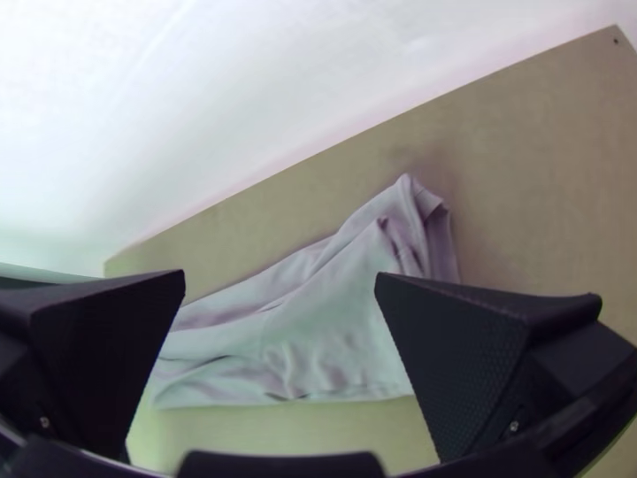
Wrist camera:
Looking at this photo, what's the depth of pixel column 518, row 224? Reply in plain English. About 8.5in from the camera.
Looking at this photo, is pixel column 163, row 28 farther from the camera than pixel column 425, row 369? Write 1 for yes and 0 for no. 1
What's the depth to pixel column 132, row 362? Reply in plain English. I'd estimate 2.6in.
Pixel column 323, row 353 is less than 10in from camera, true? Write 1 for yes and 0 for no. 0
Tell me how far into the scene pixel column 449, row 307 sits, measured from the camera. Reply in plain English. It's 2.7in away.
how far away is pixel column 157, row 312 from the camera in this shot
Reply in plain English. About 3.2in.
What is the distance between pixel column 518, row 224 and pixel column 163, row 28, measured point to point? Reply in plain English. Just about 13.0in.
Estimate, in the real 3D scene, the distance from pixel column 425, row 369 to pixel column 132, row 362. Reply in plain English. Somewhere around 3.2in.
